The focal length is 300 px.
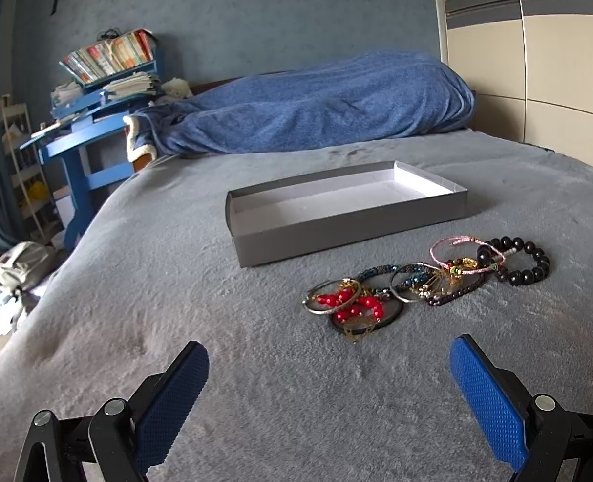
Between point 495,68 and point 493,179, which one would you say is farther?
point 495,68

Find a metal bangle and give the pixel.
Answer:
(326, 299)

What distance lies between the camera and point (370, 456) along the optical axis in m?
0.115

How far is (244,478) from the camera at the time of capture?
4.43 inches

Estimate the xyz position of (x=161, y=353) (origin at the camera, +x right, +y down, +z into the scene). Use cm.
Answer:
(-10.6, 8.4, 20.5)

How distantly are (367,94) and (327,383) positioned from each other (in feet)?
3.792

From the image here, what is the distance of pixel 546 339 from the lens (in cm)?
14.6

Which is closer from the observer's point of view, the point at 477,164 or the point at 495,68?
the point at 477,164

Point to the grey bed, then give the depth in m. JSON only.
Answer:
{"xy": [282, 424], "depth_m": 0.142}

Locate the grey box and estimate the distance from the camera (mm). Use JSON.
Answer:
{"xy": [350, 229], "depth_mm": 307}

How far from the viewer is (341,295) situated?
0.233 meters

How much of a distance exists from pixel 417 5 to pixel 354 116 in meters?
1.460

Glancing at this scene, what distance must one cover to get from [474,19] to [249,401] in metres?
2.198

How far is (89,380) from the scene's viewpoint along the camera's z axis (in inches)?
6.88

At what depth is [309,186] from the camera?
0.471m

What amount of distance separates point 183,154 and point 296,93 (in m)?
0.520

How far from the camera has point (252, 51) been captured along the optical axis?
1560 mm

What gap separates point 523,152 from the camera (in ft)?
2.208

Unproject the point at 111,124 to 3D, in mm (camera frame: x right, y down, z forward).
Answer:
(-917, -571, 1194)

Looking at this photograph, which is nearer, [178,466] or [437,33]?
[178,466]
